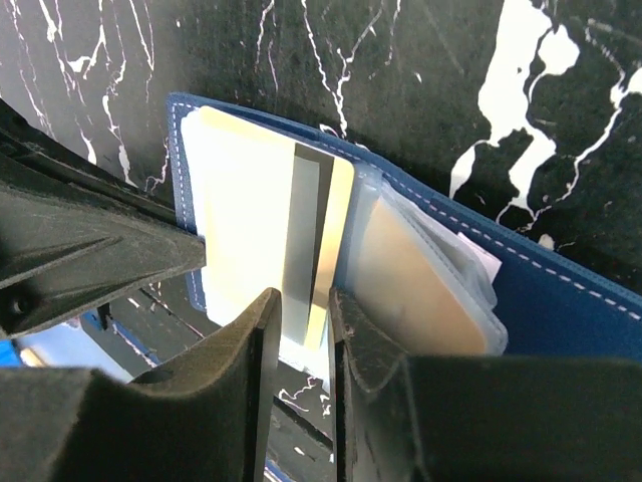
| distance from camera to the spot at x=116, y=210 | 0.156 m |
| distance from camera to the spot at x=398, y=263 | 0.120 m |
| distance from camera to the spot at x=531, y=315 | 0.107 m |
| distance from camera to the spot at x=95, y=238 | 0.160 m |
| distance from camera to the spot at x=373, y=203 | 0.119 m |
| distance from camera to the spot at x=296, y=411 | 0.219 m |
